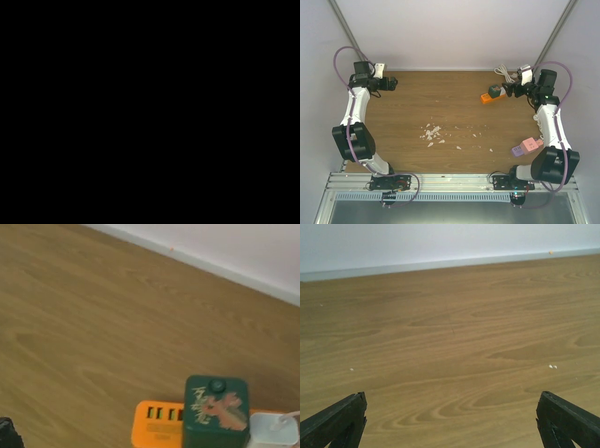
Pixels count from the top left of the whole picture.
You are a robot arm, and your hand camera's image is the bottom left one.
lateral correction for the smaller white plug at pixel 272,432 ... 7.5 cm right
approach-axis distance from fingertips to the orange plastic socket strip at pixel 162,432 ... 18.5 cm
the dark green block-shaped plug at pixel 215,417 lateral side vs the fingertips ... right
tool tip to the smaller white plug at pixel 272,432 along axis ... 15.5 cm
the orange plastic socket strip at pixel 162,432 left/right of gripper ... left
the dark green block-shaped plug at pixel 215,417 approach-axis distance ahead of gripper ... 15.0 cm
